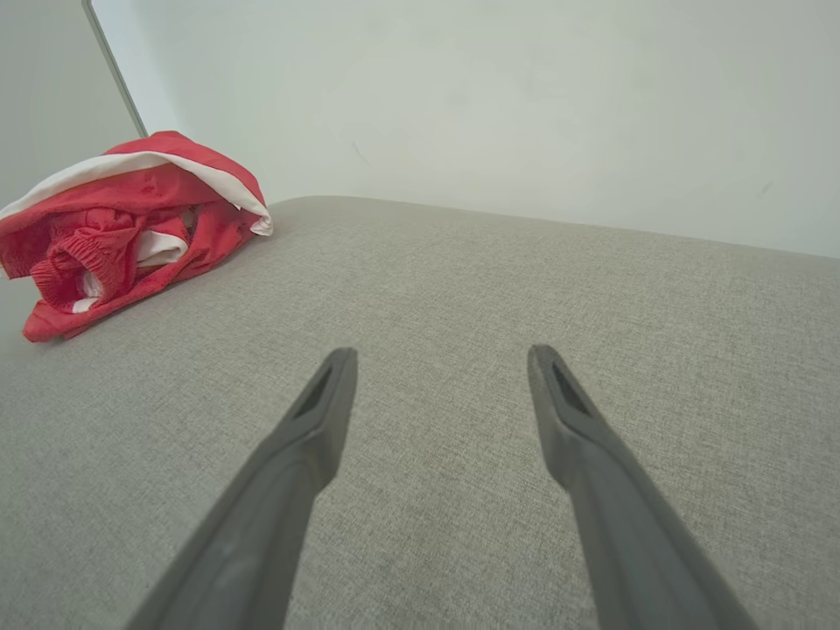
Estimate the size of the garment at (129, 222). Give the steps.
True size ~ 21.5 cm
Endpoints: (17, 277), (242, 168)
Size in the image = sqrt((242 - 17)**2 + (277 - 168)**2) = 250 px
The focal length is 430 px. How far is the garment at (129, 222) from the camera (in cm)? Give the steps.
Distance = focal length * true size / size in the image = 430 * 21.5 / 250 = 37.0 cm
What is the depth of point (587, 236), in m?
0.383
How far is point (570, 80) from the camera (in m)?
0.516
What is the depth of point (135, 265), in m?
0.359
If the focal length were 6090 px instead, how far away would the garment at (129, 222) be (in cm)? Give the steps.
Distance = focal length * true size / size in the image = 6090 * 21.5 / 250 = 523.7 cm
